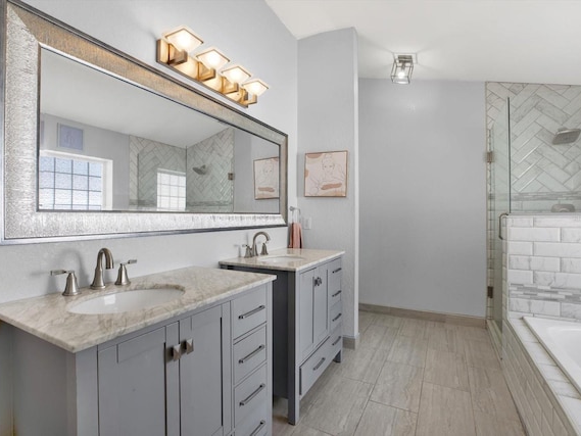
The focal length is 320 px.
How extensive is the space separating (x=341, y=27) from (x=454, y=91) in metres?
1.49

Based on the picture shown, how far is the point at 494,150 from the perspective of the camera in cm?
320

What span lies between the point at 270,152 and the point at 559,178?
224cm

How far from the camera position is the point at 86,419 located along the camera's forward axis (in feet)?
2.73

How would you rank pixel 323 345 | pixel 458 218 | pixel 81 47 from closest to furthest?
pixel 81 47
pixel 323 345
pixel 458 218

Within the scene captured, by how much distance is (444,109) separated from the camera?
11.5 ft

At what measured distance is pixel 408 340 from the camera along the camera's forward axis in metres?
3.04

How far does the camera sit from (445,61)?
123 inches

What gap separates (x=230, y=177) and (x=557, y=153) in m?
2.50

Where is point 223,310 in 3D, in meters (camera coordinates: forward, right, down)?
(1.29, -0.27, 0.38)

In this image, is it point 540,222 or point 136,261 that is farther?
point 540,222

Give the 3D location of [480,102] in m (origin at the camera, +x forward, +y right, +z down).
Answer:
(3.40, 1.99, -1.21)

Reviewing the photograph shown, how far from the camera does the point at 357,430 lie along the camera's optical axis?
1.78 m

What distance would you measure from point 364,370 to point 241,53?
8.32ft

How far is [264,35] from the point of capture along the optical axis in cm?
260

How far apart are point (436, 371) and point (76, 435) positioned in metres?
2.42

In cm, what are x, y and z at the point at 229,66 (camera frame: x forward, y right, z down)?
(213, -41, -101)

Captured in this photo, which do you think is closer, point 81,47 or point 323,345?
point 81,47

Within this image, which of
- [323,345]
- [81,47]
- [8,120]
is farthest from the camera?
[323,345]

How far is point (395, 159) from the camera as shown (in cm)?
369

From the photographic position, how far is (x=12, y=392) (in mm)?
1050

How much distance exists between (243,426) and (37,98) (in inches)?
61.3
